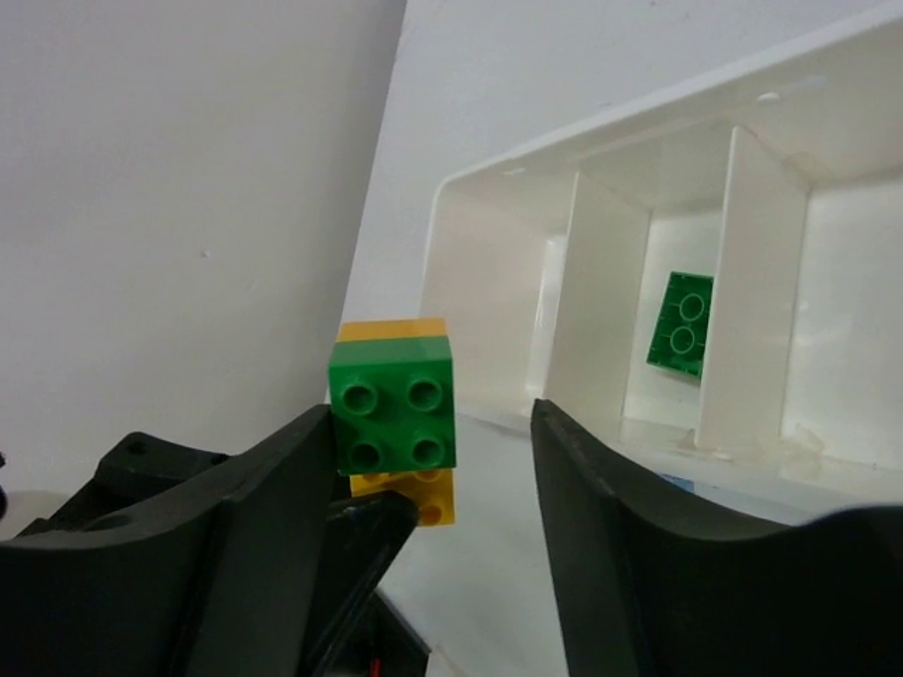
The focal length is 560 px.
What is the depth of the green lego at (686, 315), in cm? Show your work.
Actual span ≈ 4.6 cm
Edge pixels: (673, 370), (696, 275)
Apparent span = √((696 − 673)² + (370 − 275)²) = 98 px
Distance from the camera = focal length × actual span ÷ apparent span = 560 × 4.6 ÷ 98 = 26.3 cm
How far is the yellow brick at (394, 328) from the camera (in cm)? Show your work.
Actual span ≈ 3.1 cm
Edge pixels: (338, 332), (445, 326)
Apparent span = √((445 − 338)² + (332 − 326)²) = 107 px
Distance from the camera = focal length × actual span ÷ apparent span = 560 × 3.1 ÷ 107 = 16.2 cm
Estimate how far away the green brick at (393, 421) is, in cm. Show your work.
Actual span ≈ 3.3 cm
Edge pixels: (388, 340), (396, 469)
Apparent span = √((396 − 388)² + (469 − 340)²) = 129 px
Distance from the camera = focal length × actual span ÷ apparent span = 560 × 3.3 ÷ 129 = 14.3 cm
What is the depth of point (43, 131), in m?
0.582
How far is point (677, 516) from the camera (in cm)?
7.2
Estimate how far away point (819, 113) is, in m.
0.195
